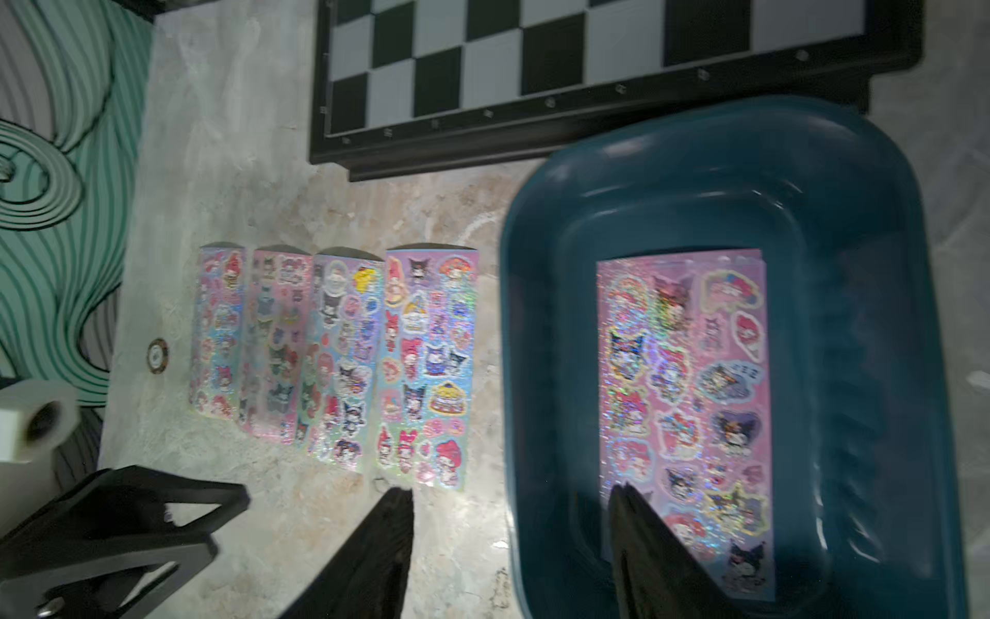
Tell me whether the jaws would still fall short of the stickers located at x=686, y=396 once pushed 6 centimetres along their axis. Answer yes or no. Yes
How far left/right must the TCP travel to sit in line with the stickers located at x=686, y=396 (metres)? 0.106 metres right
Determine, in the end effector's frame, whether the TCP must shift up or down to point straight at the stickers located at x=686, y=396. Down
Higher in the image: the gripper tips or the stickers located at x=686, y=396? The stickers located at x=686, y=396
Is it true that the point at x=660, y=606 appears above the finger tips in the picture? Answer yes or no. No
